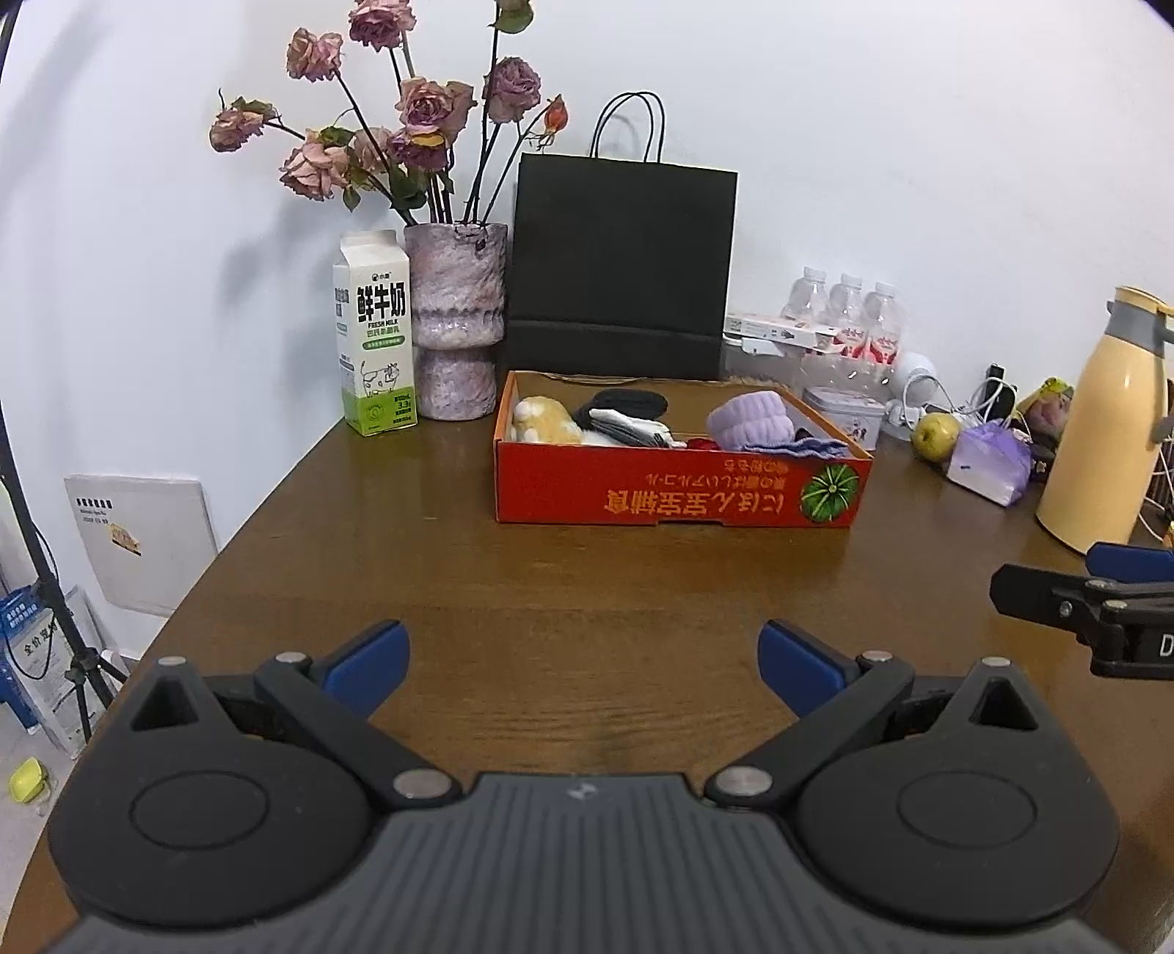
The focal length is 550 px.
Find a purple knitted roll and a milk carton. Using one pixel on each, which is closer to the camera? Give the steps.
Purple knitted roll: pixel (748, 419), depth ≈ 48.4 cm
Milk carton: pixel (373, 296), depth ≈ 53.9 cm
Compare the depths: 48.4 < 53.9
Closer to the camera: purple knitted roll
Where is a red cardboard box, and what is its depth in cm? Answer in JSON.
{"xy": [540, 481], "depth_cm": 42.3}
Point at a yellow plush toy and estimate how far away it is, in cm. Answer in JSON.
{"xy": [540, 419], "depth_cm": 49.3}
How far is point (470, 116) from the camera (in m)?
0.59
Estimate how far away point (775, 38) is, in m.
0.54
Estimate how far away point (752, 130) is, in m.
0.61
